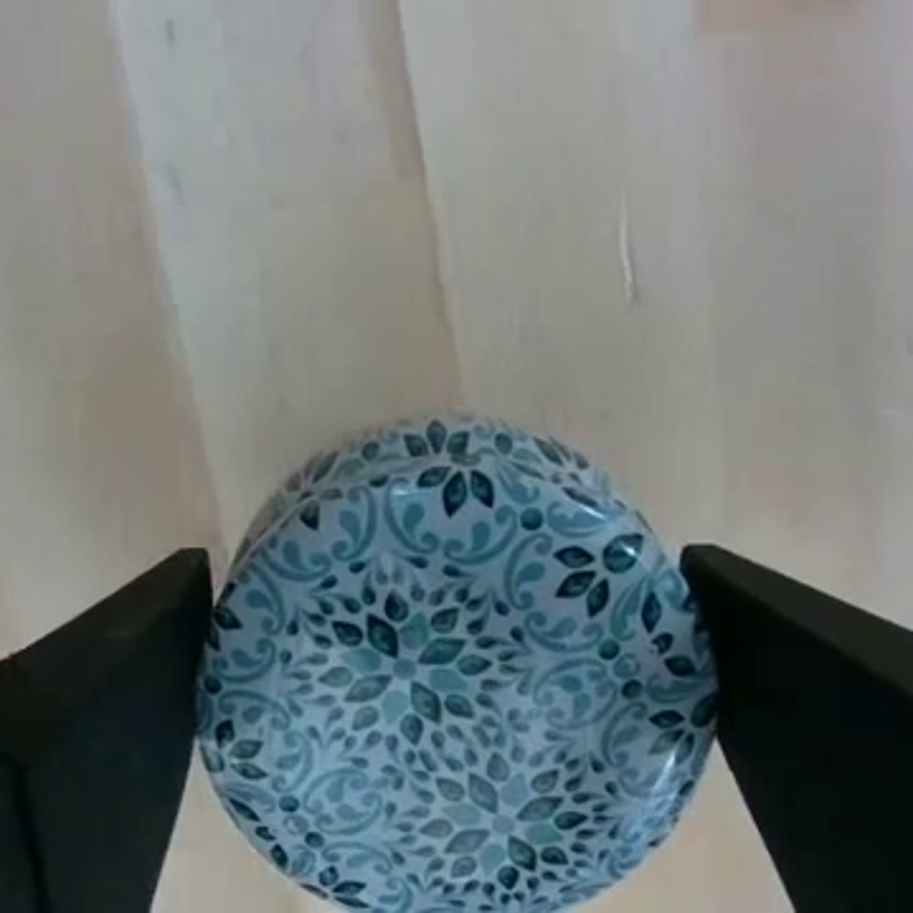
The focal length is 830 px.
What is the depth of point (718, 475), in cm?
13.7
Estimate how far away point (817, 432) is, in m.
0.134
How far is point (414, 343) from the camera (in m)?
0.137
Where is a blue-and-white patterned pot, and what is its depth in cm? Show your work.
Pixel: (460, 683)
Edges: (204, 665), (711, 665)
Apparent span = 711 - 204 = 507 px
Real span ≈ 5.6 cm
Distance = focal length * real span / apparent span = 830 * 5.6 / 507 = 9.2 cm
